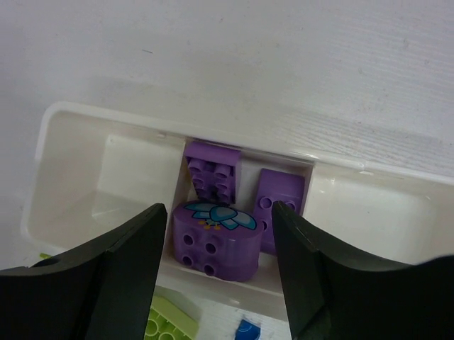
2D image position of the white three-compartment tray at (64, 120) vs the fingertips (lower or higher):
higher
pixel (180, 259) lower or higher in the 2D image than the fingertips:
lower
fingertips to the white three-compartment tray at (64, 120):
4.9 in
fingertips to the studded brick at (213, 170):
1.4 in
